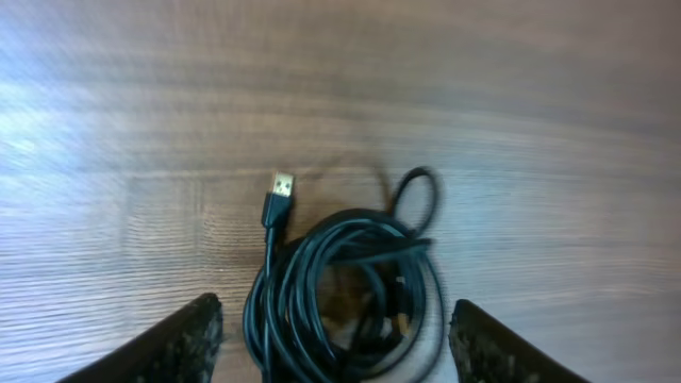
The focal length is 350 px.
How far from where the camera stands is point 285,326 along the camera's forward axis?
0.187 metres

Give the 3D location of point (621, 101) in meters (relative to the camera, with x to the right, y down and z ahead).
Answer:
(0.235, -0.076, 0.286)

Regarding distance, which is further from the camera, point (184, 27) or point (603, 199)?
point (603, 199)

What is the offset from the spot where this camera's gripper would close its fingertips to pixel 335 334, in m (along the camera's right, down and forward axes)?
(-0.003, 0.061, 0.134)

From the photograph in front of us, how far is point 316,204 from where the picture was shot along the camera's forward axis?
214mm

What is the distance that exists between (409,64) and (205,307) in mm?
192

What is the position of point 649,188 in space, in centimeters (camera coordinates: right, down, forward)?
(28.2, -0.3, 31.2)

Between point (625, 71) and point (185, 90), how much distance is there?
1.103 feet

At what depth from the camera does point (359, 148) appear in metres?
0.218

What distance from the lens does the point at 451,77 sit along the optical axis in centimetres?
23.2

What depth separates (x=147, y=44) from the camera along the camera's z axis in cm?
17.4

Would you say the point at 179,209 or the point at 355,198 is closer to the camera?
the point at 179,209

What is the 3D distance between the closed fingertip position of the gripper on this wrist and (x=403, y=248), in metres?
0.109

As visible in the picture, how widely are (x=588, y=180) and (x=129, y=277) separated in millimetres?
342

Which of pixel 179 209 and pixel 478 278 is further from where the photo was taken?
pixel 478 278

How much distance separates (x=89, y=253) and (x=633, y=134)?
1.347ft

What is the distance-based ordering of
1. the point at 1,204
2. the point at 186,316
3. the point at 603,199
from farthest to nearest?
the point at 603,199 > the point at 1,204 > the point at 186,316

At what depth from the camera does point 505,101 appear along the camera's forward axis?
0.816 ft

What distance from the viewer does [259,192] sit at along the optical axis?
202mm

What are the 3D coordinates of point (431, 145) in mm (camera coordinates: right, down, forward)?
(61, -32, 234)

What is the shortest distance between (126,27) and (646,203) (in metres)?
0.424

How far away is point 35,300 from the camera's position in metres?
0.173

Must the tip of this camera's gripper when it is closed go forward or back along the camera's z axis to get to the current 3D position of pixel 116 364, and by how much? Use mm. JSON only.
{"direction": "back", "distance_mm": 38}

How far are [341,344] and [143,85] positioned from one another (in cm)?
19.5

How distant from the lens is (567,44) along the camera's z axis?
26.0 cm

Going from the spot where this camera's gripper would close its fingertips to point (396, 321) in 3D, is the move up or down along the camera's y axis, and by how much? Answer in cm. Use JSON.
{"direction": "down", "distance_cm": 4.5}

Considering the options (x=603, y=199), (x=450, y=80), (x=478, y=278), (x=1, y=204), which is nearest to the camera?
(x=1, y=204)
